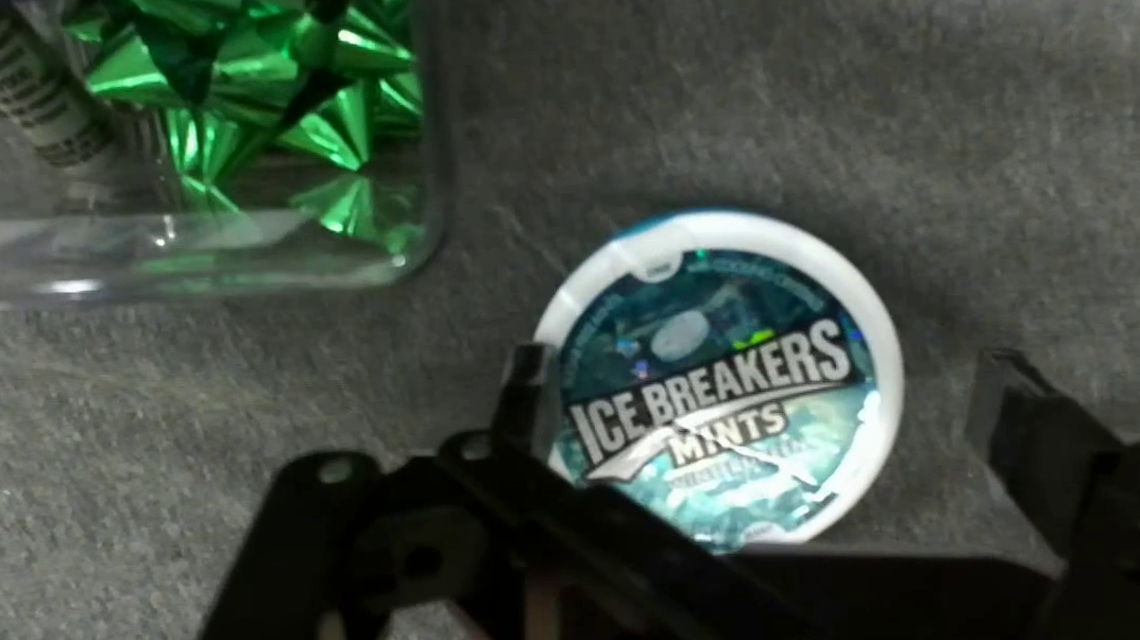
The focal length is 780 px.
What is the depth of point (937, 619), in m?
0.086
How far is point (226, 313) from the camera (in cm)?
17.3
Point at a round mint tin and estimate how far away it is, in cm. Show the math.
Position in the image: (718, 327)
Edge pixels: (557, 293), (888, 453)
Size in pixels = sqrt((888 - 557)^2 + (453 - 293)^2) = 368 px
Real size ≈ 7.5 cm
Distance from the camera = focal length * real size / size in pixels = 780 * 7.5 / 368 = 15.9 cm
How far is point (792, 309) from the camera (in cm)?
15.3
